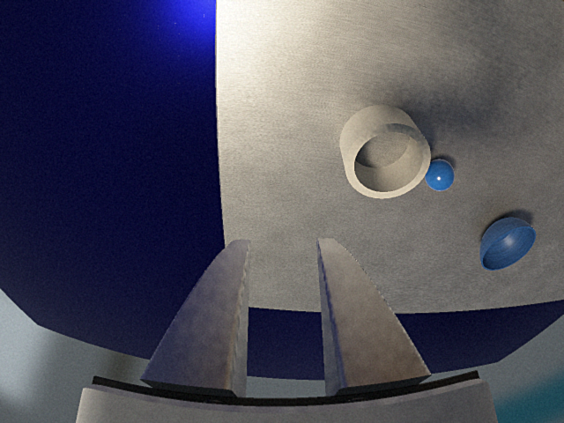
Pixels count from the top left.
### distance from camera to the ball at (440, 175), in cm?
about 31.0 cm

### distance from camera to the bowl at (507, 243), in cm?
about 42.0 cm

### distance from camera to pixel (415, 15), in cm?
about 22.1 cm

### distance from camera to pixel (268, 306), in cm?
about 59.6 cm

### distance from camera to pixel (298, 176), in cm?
about 36.6 cm

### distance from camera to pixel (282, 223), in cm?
about 42.4 cm

